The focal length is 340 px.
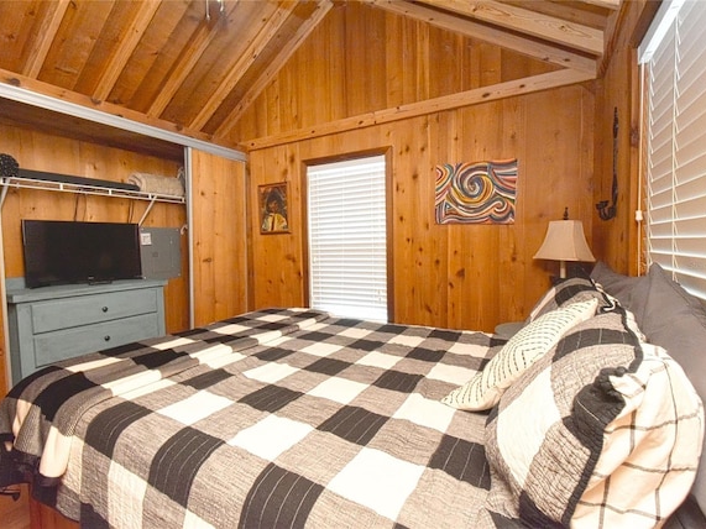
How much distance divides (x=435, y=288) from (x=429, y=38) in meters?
2.02

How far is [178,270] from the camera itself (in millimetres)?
3340

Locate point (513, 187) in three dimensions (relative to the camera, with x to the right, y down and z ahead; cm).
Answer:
(117, -57, 256)

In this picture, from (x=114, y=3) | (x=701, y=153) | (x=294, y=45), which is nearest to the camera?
(x=701, y=153)

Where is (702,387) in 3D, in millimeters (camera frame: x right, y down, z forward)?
(634, 224, 654)

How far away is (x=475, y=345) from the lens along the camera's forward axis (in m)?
1.64

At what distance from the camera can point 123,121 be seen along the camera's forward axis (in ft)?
8.03

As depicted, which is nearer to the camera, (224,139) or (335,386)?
(335,386)

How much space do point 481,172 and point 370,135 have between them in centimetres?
102

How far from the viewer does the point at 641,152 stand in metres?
1.66

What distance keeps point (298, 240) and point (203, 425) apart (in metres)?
2.61

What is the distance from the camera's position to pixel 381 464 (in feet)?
2.54

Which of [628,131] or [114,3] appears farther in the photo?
[114,3]

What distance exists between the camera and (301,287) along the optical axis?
134 inches

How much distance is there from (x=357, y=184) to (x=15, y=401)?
2658 millimetres

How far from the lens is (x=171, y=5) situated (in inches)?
94.9

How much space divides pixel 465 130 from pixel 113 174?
3028mm

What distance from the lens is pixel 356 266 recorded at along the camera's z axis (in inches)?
126

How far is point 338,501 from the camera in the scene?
2.18 feet

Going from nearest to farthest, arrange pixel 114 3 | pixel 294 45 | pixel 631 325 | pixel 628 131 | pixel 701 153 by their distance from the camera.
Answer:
pixel 631 325
pixel 701 153
pixel 628 131
pixel 114 3
pixel 294 45

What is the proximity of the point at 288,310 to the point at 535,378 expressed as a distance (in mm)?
1775

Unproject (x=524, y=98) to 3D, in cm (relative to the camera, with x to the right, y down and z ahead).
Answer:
(123, -120, 252)

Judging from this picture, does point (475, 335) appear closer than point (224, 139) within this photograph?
Yes
